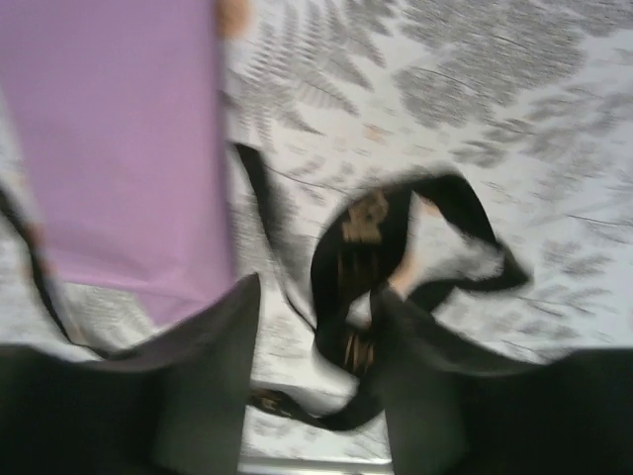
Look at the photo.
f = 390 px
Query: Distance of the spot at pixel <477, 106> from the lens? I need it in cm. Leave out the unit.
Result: 24.9
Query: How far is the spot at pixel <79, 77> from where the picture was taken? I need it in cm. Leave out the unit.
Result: 33.9
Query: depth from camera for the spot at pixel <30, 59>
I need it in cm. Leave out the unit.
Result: 35.3
